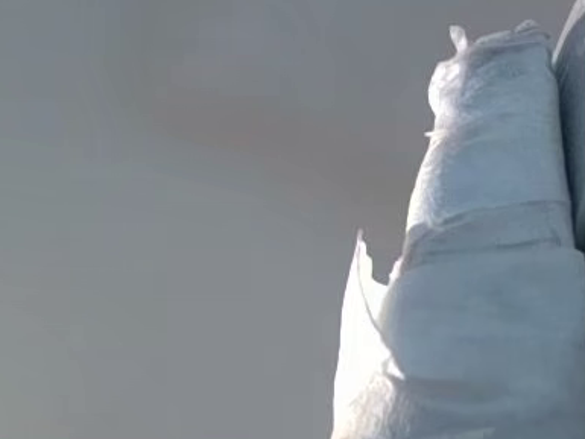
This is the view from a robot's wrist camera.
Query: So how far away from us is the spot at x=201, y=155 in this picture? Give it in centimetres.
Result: Approximately 59.4 cm.
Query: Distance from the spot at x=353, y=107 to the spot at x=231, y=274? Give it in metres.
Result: 0.125 m
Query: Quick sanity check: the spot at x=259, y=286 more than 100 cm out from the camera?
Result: No.
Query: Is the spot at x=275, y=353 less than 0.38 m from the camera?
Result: No.
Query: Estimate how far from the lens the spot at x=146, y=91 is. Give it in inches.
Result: Estimated at 23.1 in.
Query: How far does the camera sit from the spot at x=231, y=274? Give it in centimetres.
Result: It's roughly 60.8 cm from the lens.
